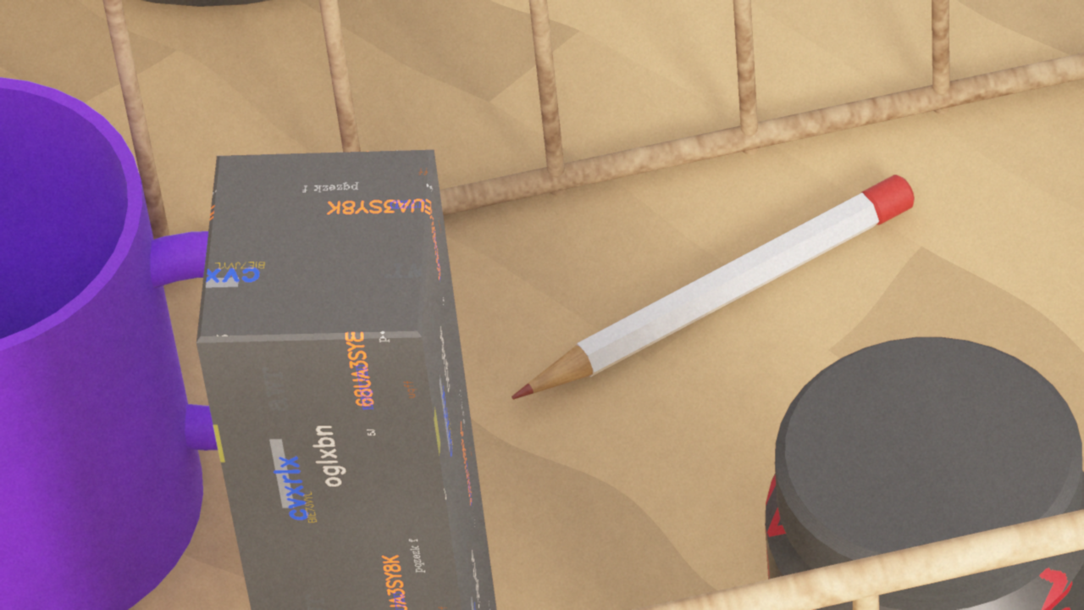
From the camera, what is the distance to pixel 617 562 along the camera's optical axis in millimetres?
975

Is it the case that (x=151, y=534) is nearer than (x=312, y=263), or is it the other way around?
(x=312, y=263)

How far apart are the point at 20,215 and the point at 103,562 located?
0.081 m

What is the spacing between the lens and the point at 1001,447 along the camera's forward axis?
2.660 feet

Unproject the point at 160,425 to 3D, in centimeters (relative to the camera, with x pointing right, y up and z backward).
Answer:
(-8.3, -2.6, -95.5)

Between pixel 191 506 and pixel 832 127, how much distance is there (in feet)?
0.601

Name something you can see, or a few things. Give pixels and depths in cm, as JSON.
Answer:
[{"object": "mug", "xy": [88, 367], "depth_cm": 91.9}]

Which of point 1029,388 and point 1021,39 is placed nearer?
point 1029,388

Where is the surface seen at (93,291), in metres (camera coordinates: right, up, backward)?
(-0.092, 0.003, -0.909)

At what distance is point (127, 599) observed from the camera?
0.974 meters

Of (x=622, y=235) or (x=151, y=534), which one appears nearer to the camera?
(x=151, y=534)

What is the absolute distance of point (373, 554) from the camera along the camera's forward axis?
0.815m

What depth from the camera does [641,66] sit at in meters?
1.075

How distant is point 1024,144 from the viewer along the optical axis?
3.441ft

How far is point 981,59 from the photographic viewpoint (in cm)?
106.8

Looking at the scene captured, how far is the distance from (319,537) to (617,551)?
0.176 metres

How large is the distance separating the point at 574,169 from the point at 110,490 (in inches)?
6.19

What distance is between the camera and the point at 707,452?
0.994m
